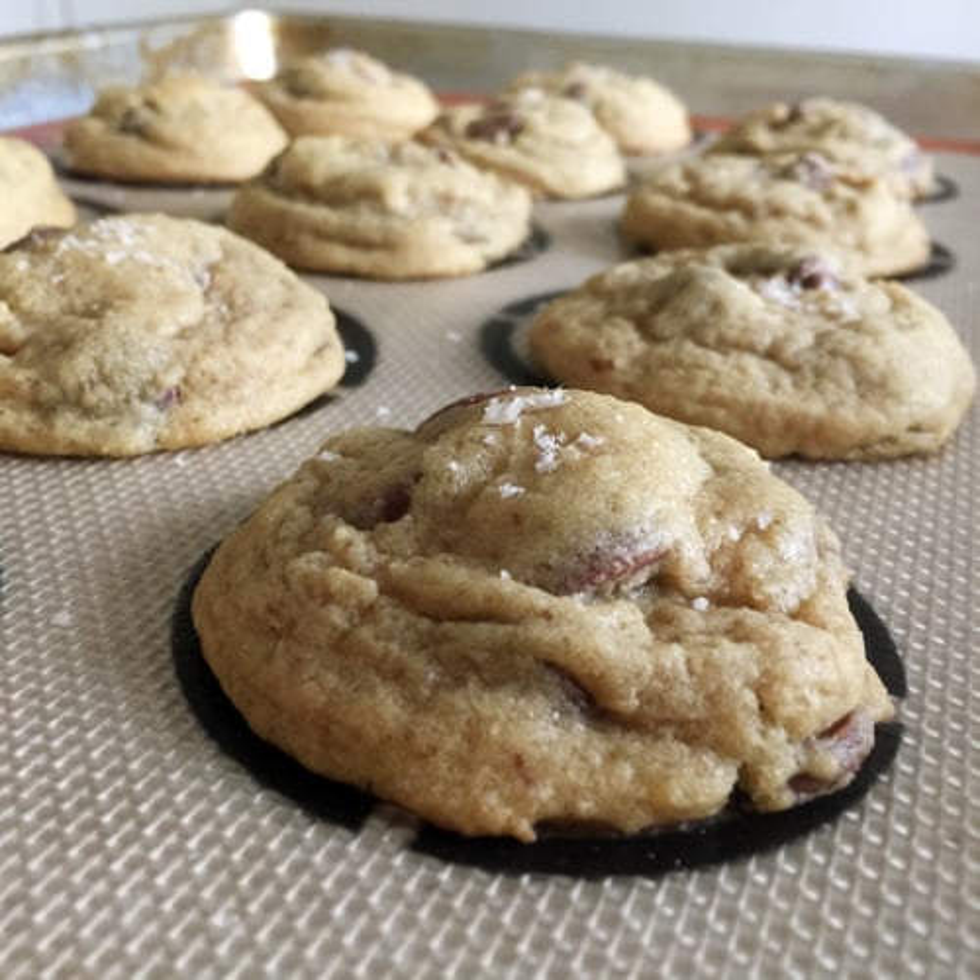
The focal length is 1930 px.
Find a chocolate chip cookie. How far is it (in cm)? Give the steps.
Position in the image: (545, 618)
Endpoints: (198, 588), (863, 653)
Apparent span = sqrt((863 - 198)^2 + (653 - 588)^2) = 668 px
Actual span: about 6.0 cm
Distance = focal length * actual span / apparent span = 1930 * 6.0 / 668 = 17.3 cm
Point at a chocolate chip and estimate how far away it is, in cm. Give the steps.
Position in the image: (608, 569)
Endpoints: (557, 585), (665, 551)
Apparent span = sqrt((665 - 557)^2 + (585 - 551)^2) = 113 px
Actual span: about 1.0 cm
Distance = focal length * actual span / apparent span = 1930 * 1.0 / 113 = 17.1 cm
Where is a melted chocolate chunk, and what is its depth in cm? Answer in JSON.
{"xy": [841, 751], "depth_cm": 17.0}
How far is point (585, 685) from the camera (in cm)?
16.8
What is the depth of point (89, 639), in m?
0.186
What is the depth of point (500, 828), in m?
0.162
